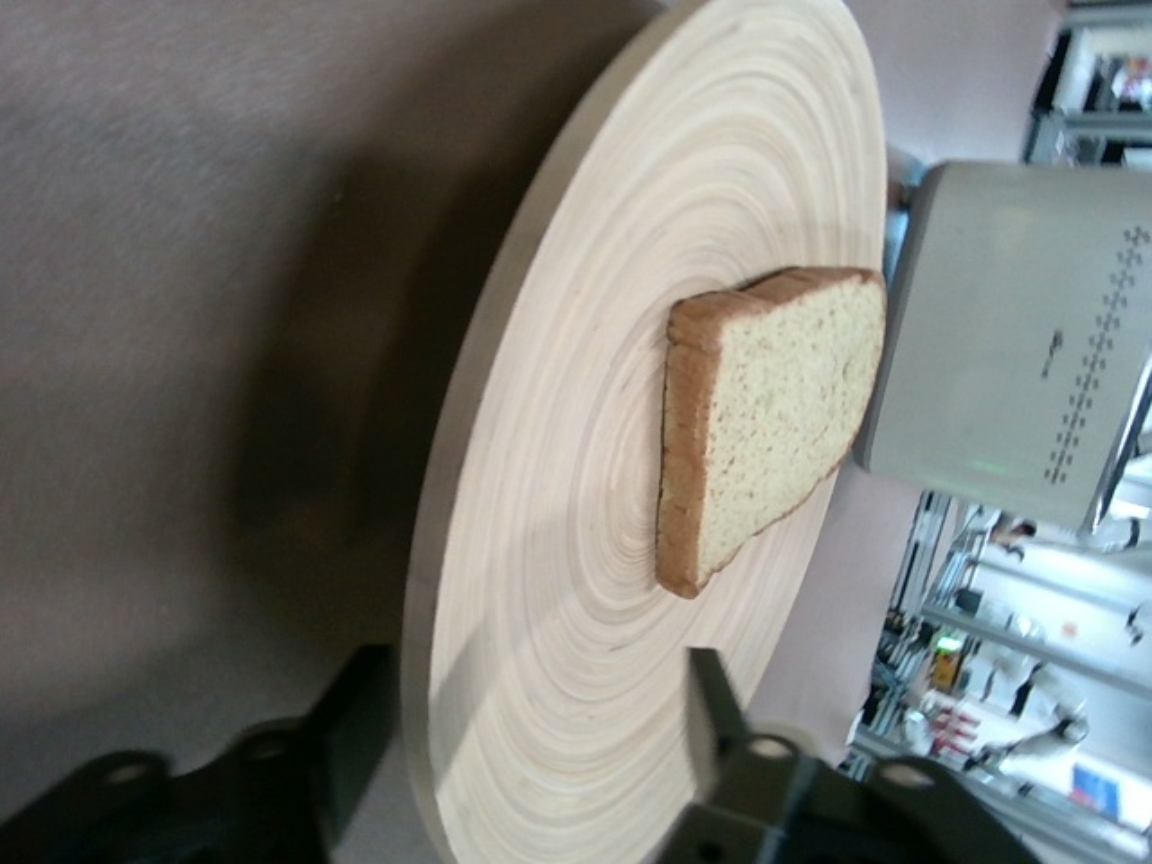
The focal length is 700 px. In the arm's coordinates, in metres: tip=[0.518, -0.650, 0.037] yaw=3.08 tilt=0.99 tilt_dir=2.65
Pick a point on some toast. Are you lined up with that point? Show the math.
Toast: pixel (765, 423)
Going straight down, the gripper lands at: (486, 674)
Offset right in the image ≈ 0.155 m
Offset up in the image ≈ 0.013 m
Image right, in the arm's axes = (cos(yaw), sin(yaw)) = (cos(3.08), sin(3.08)) = (-0.998, 0.062)
Image up, in the arm's axes = (-sin(yaw), cos(yaw)) = (-0.062, -0.998)
Move = offset right × image right + offset up × image up = 0.155 × (-0.998, 0.062) + 0.013 × (-0.062, -0.998) = (-0.155, -0.003) m
Target = tip + move = (0.518, -0.650) + (-0.155, -0.003) = (0.363, -0.653) m
Length of the move = √((-0.155)² + (-0.003)²) = 0.155 m
Lined up (within 0.02 m)? 0.155 ≥ 0.02, so no
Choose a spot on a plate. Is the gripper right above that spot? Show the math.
Plate: pixel (594, 450)
Going straight down, the gripper lands at: (486, 674)
Offset right in the image ≈ 0.063 m
Offset up in the image ≈ 0.034 m
Image right, in the arm's axes = (cos(yaw), sin(yaw)) = (cos(3.08), sin(3.08)) = (-0.998, 0.062)
Image up, in the arm's axes = (-sin(yaw), cos(yaw)) = (-0.062, -0.998)
Move = offset right × image right + offset up × image up = 0.063 × (-0.998, 0.062) + 0.034 × (-0.062, -0.998) = (-0.065, -0.030) m
Target = tip + move = (0.518, -0.650) + (-0.065, -0.030) = (0.453, -0.680) m
Length of the move = √((-0.065)² + (-0.030)²) = 0.072 m
Lined up (within 0.02 m)? 0.072 ≥ 0.02, so no
